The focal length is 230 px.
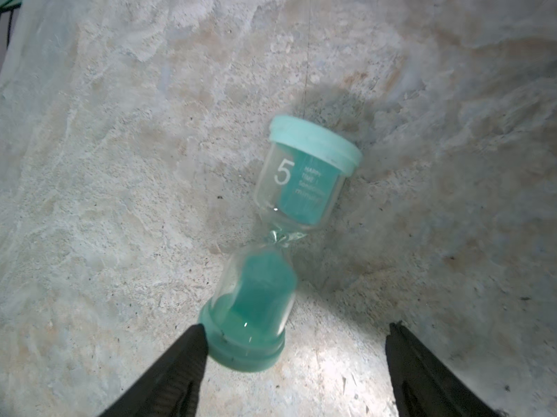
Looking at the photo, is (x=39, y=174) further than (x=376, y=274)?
Yes

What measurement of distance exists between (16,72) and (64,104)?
8.3 cm

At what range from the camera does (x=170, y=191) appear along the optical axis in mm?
165

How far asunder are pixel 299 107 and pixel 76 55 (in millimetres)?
208

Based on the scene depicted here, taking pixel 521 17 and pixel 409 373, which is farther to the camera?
pixel 521 17

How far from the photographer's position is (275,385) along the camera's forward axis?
5.19 inches

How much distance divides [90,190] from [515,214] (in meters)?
0.270

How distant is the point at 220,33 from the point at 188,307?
0.169 meters

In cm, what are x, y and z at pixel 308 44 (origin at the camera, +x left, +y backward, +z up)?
(-1.8, -13.3, 8.8)

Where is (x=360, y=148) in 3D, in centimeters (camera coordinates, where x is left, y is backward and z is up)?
(-4.3, -12.1, 3.0)

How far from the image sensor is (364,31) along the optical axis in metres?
0.122

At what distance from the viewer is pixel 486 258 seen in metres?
0.100

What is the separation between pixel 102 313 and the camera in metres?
0.184

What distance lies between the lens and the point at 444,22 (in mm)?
109

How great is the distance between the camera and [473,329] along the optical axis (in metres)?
0.100

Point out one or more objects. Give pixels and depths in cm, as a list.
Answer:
- desk [79,217]: 19.8 cm
- hourglass [279,238]: 13.3 cm

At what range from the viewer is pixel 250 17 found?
5.80 inches

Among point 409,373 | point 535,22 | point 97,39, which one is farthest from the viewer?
point 97,39
